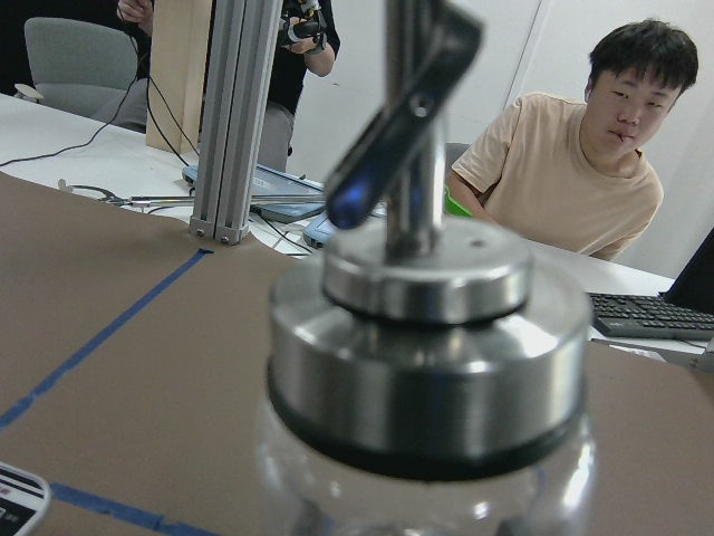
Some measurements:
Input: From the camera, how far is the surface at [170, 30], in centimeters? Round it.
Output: approx. 118 cm
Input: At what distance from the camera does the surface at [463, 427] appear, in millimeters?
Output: approx. 172 mm
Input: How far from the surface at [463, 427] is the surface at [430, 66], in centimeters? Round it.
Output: approx. 12 cm
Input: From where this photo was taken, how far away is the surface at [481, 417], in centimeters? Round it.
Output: approx. 17 cm
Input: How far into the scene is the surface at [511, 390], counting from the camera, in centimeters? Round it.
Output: approx. 18 cm
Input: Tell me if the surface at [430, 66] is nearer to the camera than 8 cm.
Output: no
